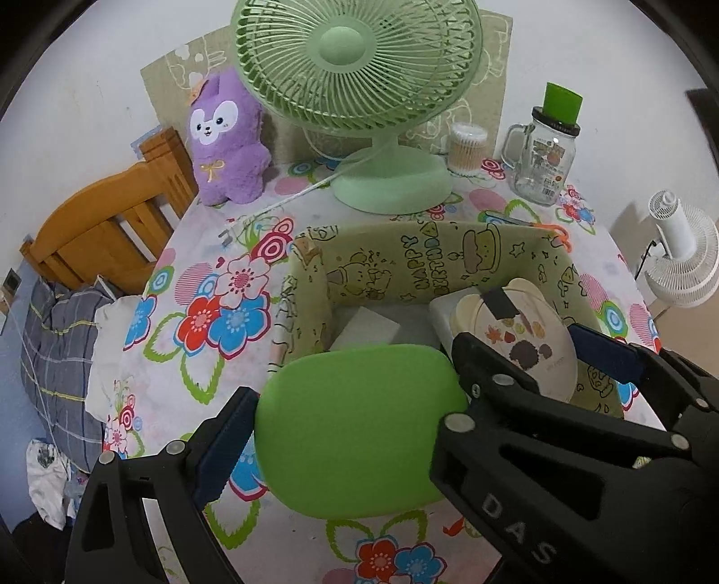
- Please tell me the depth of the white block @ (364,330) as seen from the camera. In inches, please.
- The depth is 8.3 in.
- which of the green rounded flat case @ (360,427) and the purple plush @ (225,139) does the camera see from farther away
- It's the purple plush.
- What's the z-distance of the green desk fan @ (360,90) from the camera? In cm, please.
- It's about 16.9 cm away.
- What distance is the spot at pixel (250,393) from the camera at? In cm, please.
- Roughly 10.3 cm.
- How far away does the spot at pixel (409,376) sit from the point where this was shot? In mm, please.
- It's roughly 108 mm from the lens.
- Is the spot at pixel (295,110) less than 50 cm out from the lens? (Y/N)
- Y.
